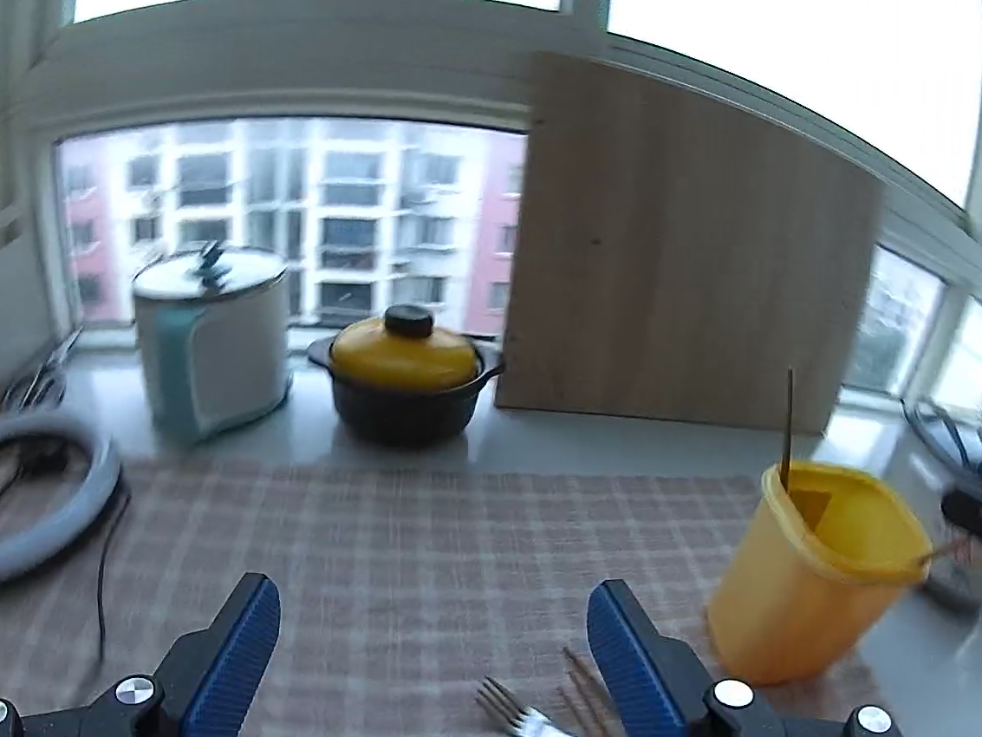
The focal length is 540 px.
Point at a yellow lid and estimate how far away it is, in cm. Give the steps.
Location: (394, 351)
Edge pixels: (330, 348), (473, 348)
Apparent size = 473 - 330 = 143 px
True size ≈ 14.3 cm
Depth = focal length * true size / apparent size = 540 * 14.3 / 143 = 54.0 cm
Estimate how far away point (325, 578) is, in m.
0.38
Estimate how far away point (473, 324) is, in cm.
71.4
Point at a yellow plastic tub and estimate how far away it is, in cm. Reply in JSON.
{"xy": [795, 602], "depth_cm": 26.9}
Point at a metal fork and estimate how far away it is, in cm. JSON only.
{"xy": [524, 723], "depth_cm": 29.9}
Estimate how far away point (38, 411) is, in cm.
46.3
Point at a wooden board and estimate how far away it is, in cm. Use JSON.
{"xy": [693, 253], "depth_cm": 53.5}
